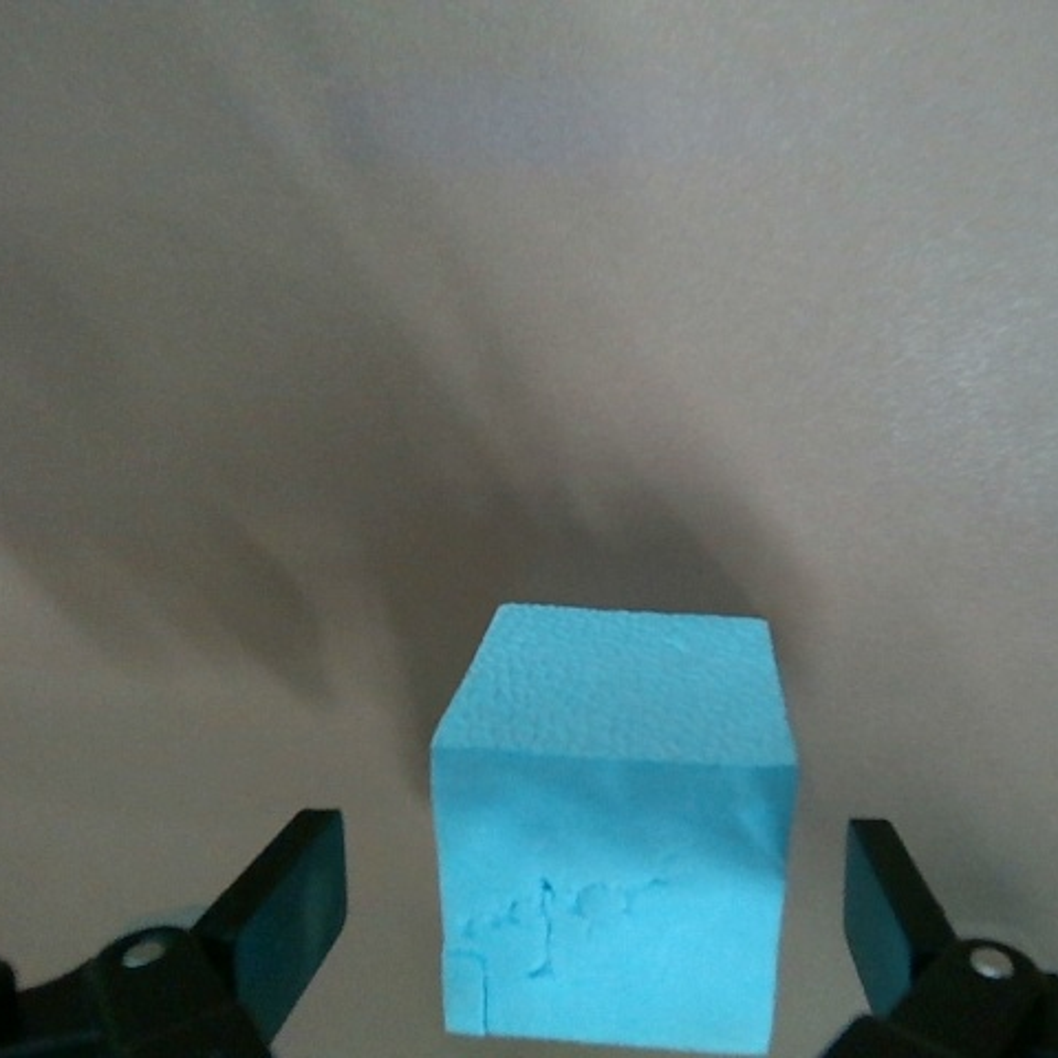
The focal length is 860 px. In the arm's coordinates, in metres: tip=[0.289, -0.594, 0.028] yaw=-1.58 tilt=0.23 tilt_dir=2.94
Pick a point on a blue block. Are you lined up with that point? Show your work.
Blue block: pixel (616, 827)
Going straight down, the gripper lands at: (596, 861)
Gap right in the image: about 0.007 m
Gap up in the image: about 0.028 m
Image right, in the arm's axes = (cos(yaw), sin(yaw)) = (cos(-1.58), sin(-1.58)) = (-0.009, -1.000)
Image up, in the arm's axes = (-sin(yaw), cos(yaw)) = (1.000, -0.009)
Move = gap right * image right + gap up * image up = 0.007 * (-0.009, -1.000) + 0.028 * (1.000, -0.009) = (0.028, -0.007) m
Goal = tip + move = (0.289, -0.594) + (0.028, -0.007) = (0.317, -0.601) m
Distance to move = sqrt(0.028^2 + (-0.007)^2) = 0.029 m
Lined up (within 0.02 m)? 0.029 >= 0.02, so no
